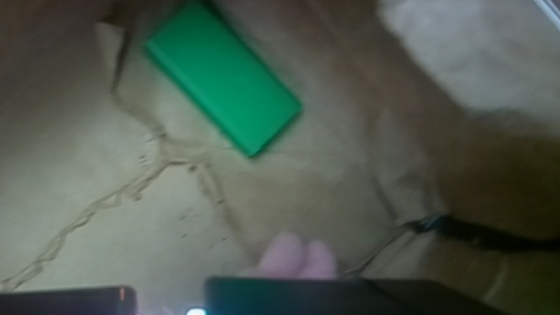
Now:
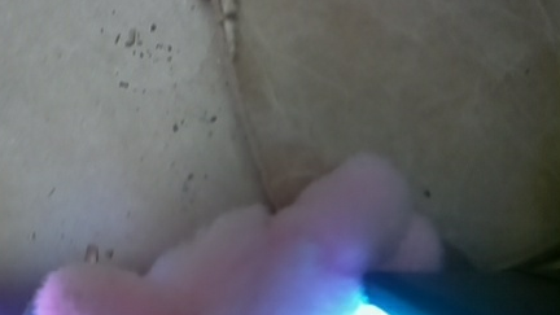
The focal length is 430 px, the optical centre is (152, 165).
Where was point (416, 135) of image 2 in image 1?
[307, 221]
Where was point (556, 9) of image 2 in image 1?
[351, 148]
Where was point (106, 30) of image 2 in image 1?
[170, 216]
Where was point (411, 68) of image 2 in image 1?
[296, 194]
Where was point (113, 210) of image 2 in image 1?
[196, 289]
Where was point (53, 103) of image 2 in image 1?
[158, 252]
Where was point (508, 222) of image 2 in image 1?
[360, 243]
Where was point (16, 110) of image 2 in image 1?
[143, 260]
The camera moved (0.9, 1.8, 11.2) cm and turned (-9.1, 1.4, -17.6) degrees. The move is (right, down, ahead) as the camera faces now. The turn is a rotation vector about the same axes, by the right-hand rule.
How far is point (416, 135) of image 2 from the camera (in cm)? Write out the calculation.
Same point in image 1: (307, 221)
Lens distortion: too large to triangulate
Depth by eye: about 7.4 cm
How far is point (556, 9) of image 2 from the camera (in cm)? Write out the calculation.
Same point in image 1: (351, 148)
Lens distortion: too large to triangulate
Depth by eye: about 7.1 cm
